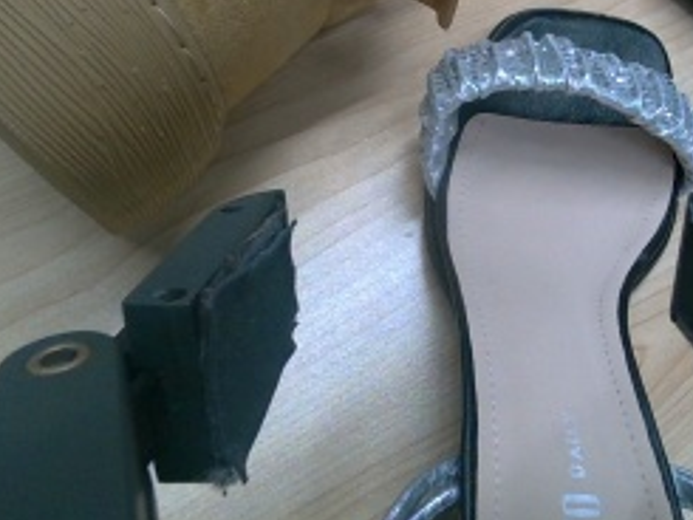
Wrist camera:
How much farther the surface at [298, 18] is than the tan boot at [131, 32] from the camera: four centimetres.
In this image, the depth of the surface at [210, 349] is roughly eight centimetres.
Looking through the camera, the surface at [586, 306] is about seventeen centimetres away.
From the look of it, the surface at [156, 354] is eight centimetres from the camera.
